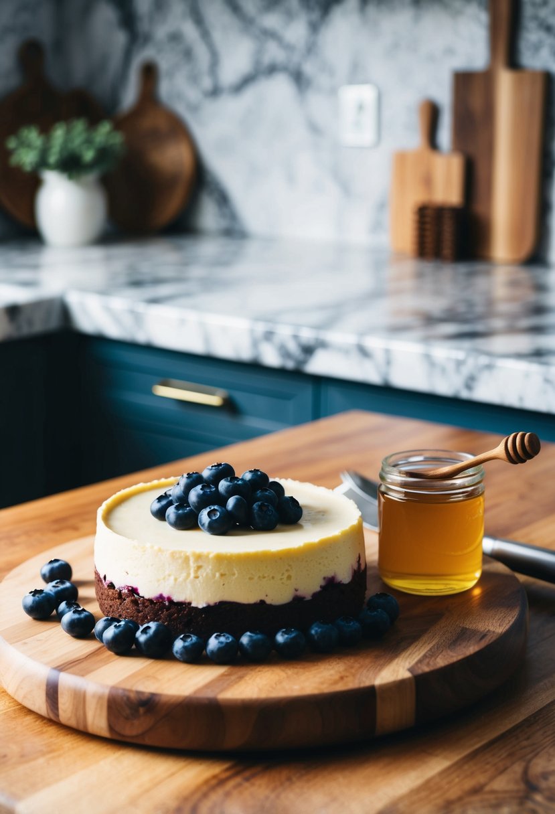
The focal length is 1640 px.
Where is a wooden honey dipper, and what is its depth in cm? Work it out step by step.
Location: (501, 452)
Edge pixels: (408, 474), (538, 442)
Span in pixels = √((538 - 408)² + (474 - 442)²) = 134 px
Physical span ≈ 8.3 cm
Distance = focal length × physical span / span in pixels = 1640 × 8.3 / 134 = 101.6 cm
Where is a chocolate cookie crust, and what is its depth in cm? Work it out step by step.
Location: (236, 612)
Edge pixels: (102, 610), (361, 607)
Span in pixels = √((361 - 102)² + (610 - 607)²) = 259 px
Physical span ≈ 15.9 cm
Distance = focal length × physical span / span in pixels = 1640 × 15.9 / 259 = 100.7 cm
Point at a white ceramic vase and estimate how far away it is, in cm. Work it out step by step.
Location: (70, 209)
Edge pixels: (53, 170), (85, 245)
Span in pixels = √((85 - 53)² + (245 - 170)²) = 82 px
Physical span ≈ 13.2 cm
Distance = focal length × physical span / span in pixels = 1640 × 13.2 / 82 = 264.0 cm
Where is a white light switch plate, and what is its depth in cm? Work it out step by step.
Location: (359, 116)
Edge pixels: (358, 85), (359, 146)
Span in pixels = √((359 - 358)² + (146 - 85)²) = 61 px
Physical span ≈ 9.6 cm
Distance = focal length × physical span / span in pixels = 1640 × 9.6 / 61 = 258.1 cm
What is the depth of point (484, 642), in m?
0.995
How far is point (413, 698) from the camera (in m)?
0.952
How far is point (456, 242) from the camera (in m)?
2.396
